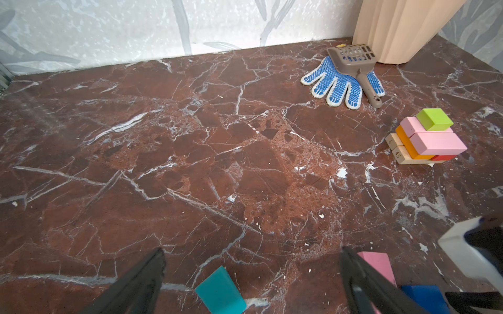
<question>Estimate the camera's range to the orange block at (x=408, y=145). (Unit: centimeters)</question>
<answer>around 28.0 cm</answer>
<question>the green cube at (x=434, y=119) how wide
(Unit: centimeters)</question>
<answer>around 3.9 cm</answer>
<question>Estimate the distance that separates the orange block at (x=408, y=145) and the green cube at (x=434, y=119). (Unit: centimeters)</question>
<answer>around 4.5 cm</answer>
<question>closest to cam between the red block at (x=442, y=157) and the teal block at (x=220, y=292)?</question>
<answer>the teal block</answer>
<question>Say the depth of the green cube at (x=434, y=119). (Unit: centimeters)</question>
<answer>around 25.9 cm</answer>
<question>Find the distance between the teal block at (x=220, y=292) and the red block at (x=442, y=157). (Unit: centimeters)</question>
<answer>around 35.7 cm</answer>
